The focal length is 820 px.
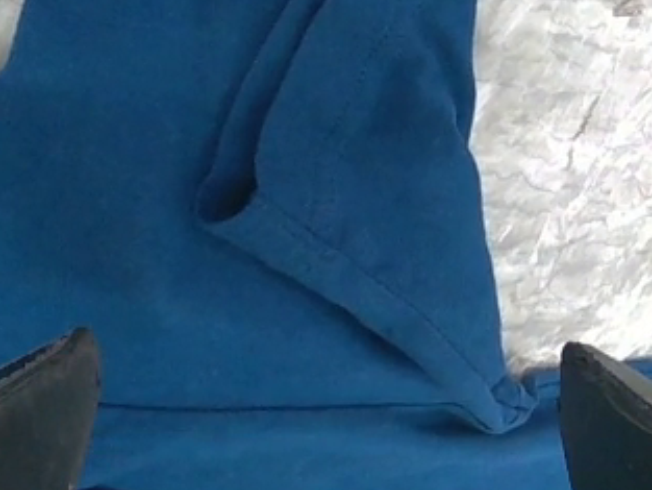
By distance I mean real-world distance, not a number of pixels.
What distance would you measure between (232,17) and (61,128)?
4.4 centimetres

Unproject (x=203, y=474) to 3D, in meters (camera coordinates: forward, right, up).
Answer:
(0.239, -0.036, -0.067)

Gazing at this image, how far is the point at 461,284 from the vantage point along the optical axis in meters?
0.224

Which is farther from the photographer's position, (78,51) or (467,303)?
(467,303)

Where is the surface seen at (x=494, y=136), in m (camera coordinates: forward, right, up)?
(0.227, 0.047, 0.030)

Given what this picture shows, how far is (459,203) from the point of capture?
215 mm

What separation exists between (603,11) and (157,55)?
122mm

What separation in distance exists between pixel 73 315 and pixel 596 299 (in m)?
0.170

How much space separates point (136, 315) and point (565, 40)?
5.32 inches

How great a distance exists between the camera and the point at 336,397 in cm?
23.9

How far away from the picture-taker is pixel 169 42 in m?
0.178

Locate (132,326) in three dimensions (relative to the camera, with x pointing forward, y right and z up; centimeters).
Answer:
(20.3, -4.8, -2.0)

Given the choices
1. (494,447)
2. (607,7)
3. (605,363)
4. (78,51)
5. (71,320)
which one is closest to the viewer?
(605,363)

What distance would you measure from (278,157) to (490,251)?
0.234 ft

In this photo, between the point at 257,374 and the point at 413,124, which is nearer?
the point at 413,124

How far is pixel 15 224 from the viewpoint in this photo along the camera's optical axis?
0.597 ft

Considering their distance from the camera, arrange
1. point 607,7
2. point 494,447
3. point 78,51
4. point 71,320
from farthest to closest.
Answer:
point 494,447 → point 607,7 → point 71,320 → point 78,51

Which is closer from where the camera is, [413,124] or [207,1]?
[207,1]

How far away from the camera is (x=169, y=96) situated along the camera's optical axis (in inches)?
7.18

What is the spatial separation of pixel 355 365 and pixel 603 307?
0.098m

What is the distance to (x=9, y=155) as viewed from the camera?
0.572 ft

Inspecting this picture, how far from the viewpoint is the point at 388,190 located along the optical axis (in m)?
0.206

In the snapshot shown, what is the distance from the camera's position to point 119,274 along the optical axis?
0.195m
